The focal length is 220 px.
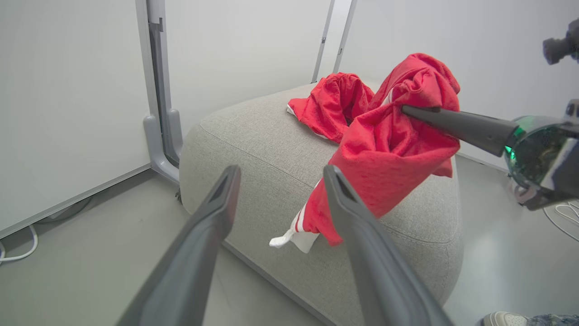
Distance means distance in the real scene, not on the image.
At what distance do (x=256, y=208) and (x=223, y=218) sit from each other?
312mm

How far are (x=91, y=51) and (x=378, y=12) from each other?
1265mm

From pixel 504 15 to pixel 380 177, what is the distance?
131.5cm

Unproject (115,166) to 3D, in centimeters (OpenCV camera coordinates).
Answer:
(-50.1, 2.8, 61.9)

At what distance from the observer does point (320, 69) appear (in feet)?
4.748

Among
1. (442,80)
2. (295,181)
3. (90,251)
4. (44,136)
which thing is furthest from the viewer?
(90,251)

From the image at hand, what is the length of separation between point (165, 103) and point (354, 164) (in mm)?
692

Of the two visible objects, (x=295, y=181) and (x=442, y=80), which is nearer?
(x=442, y=80)

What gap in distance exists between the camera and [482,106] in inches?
42.59

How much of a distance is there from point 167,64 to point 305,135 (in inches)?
19.43

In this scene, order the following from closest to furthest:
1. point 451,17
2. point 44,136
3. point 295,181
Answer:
point 295,181 → point 44,136 → point 451,17

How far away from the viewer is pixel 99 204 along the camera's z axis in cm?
63.7

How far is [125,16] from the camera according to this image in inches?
19.47

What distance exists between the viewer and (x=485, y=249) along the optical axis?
769 mm

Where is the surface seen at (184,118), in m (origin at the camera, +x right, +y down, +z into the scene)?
(-0.370, -0.133, 0.768)

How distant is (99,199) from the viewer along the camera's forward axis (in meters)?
0.653

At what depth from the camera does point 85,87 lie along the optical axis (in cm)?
48.4

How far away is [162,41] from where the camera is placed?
59.2cm

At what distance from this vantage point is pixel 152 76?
0.611m

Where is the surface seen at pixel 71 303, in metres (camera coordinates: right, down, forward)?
(-0.453, 0.304, 0.423)

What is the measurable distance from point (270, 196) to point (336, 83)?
24.3cm

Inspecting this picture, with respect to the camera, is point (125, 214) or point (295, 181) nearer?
point (295, 181)

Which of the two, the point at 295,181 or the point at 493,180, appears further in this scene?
the point at 493,180
